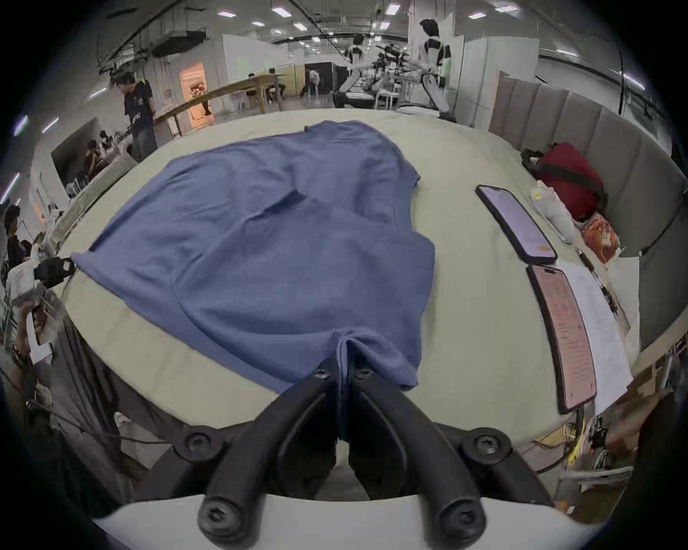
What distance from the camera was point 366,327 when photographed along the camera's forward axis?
125 millimetres

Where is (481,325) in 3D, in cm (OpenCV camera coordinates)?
(10.9, 4.0, 13.6)

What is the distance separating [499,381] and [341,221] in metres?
0.187

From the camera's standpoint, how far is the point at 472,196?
25.1 cm

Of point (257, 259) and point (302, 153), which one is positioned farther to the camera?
point (302, 153)

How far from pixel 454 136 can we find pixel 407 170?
43.6 cm

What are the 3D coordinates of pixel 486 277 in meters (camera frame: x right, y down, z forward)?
(0.135, 0.002, 0.163)

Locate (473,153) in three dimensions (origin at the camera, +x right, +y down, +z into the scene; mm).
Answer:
(329, -308, 387)

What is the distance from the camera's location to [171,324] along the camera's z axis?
5.04 inches

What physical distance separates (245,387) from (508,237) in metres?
0.312

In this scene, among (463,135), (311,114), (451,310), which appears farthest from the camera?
(311,114)

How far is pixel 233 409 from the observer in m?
0.102

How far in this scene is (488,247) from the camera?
187 mm

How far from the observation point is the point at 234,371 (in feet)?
0.364

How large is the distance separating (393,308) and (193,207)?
299 millimetres

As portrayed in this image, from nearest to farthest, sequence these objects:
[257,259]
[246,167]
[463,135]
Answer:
[257,259]
[246,167]
[463,135]

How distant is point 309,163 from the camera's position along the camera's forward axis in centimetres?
28.5

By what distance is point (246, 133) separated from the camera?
502mm

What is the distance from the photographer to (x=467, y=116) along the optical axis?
2.142 meters

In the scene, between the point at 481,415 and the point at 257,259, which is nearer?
the point at 481,415

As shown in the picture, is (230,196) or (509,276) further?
(230,196)

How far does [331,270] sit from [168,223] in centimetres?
24.5

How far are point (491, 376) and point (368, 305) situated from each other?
10.9 centimetres
